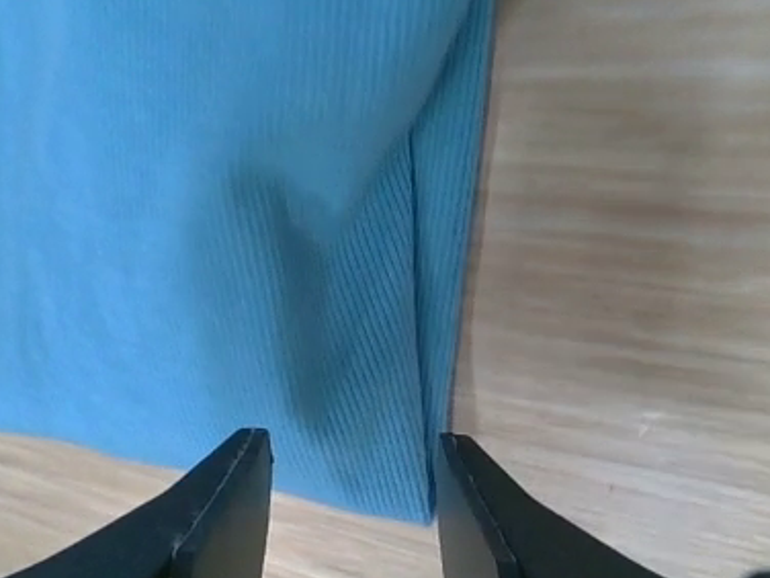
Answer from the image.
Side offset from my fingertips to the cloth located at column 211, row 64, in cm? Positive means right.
-2.7

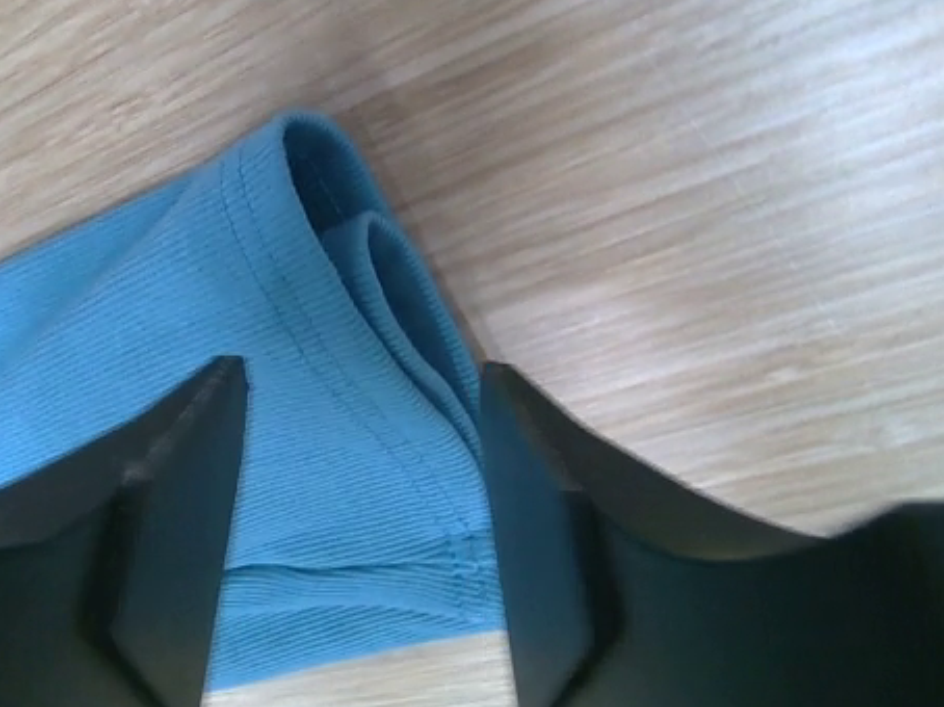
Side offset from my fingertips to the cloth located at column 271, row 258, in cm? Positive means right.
-1.7

